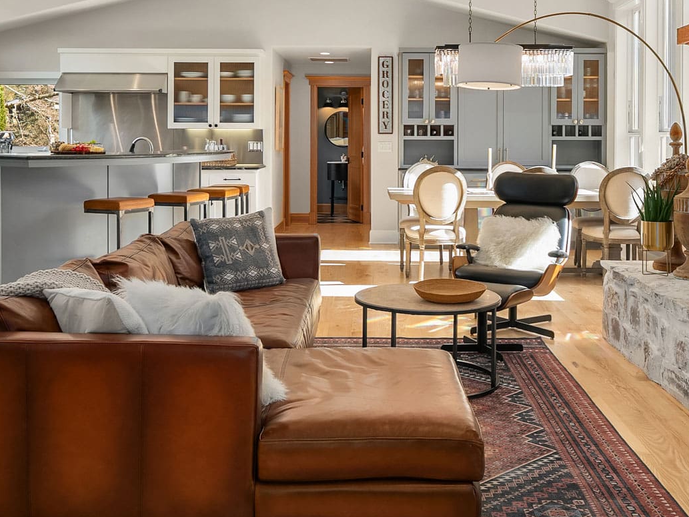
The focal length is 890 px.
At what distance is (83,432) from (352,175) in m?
11.8

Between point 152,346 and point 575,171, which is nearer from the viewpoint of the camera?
point 152,346

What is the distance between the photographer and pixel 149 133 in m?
10.8

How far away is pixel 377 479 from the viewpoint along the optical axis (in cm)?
251

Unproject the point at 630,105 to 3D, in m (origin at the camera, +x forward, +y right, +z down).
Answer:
(9.40, 3.07, -1.64)

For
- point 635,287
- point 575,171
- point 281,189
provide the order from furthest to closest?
point 281,189 → point 575,171 → point 635,287

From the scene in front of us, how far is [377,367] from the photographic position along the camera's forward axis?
314 cm

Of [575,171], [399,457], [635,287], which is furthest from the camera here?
[575,171]

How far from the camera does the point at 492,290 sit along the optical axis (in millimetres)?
4851

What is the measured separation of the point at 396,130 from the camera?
10.6 m

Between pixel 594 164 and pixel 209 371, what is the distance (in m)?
7.55

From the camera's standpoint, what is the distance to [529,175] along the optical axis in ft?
19.5

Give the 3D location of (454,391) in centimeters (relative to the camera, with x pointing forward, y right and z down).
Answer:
(285, 35, 42)

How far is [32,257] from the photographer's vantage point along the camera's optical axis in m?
6.00

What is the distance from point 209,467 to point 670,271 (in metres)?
3.23

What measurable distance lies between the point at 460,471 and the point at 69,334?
118 cm

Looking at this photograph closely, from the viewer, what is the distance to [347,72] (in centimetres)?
1341

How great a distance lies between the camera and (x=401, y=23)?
10.5m

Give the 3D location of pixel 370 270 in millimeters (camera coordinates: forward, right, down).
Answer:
(8422, 248, 111)

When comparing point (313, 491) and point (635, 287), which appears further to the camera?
point (635, 287)

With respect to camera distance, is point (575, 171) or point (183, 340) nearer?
point (183, 340)

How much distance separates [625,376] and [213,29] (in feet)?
24.9

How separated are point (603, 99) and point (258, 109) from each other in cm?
402
